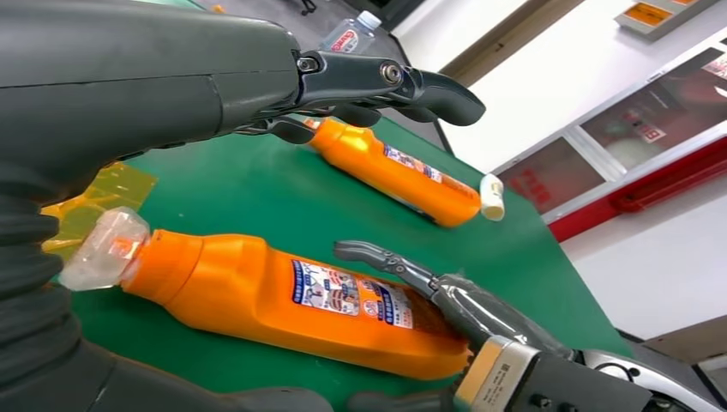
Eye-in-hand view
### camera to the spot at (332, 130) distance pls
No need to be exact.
469 millimetres

